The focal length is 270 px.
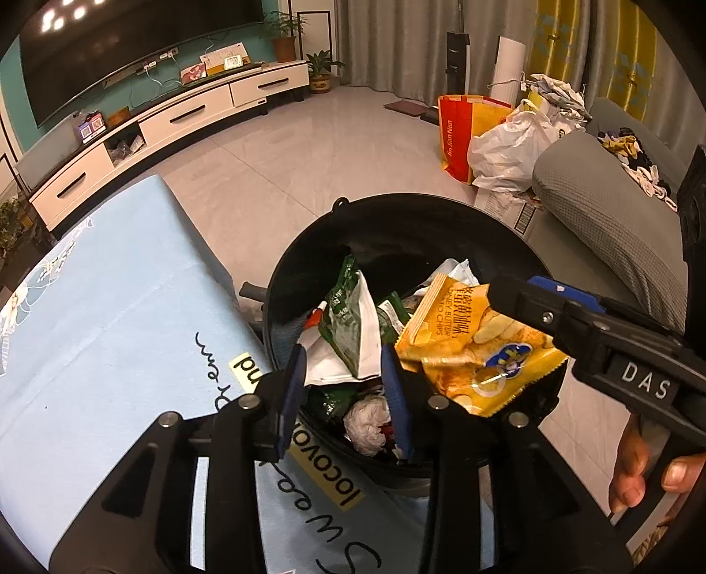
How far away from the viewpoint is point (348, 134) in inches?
49.78

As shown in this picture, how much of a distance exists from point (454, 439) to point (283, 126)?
169.9cm

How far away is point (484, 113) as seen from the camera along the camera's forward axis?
0.757m

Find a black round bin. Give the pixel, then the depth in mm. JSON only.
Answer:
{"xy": [518, 244], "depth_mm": 200}

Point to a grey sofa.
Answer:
(609, 212)

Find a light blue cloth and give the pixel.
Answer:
(97, 327)

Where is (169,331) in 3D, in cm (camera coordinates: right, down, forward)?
(-12.4, 3.4, 16.6)

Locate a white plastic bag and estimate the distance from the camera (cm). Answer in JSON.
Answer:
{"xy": [512, 150], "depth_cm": 60.4}

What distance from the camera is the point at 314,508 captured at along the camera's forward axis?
0.337ft

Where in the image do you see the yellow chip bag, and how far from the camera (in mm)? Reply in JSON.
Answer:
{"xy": [468, 349], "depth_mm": 159}

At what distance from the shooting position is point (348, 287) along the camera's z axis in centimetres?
21.9

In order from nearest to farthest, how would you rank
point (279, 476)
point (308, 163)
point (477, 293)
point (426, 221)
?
point (279, 476), point (477, 293), point (426, 221), point (308, 163)

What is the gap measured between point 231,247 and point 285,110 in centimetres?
134.4

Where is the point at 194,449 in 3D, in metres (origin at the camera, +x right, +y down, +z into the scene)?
(-0.046, 0.051, 0.063)

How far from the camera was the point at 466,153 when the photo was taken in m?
0.891

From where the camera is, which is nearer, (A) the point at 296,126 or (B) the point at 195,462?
(B) the point at 195,462

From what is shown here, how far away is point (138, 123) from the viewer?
1.005m

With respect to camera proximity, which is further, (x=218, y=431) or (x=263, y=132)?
(x=263, y=132)

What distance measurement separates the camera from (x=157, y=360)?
15.2 centimetres

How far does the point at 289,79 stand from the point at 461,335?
2006mm

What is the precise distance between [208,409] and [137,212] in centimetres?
26.9

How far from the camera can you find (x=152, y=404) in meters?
0.134
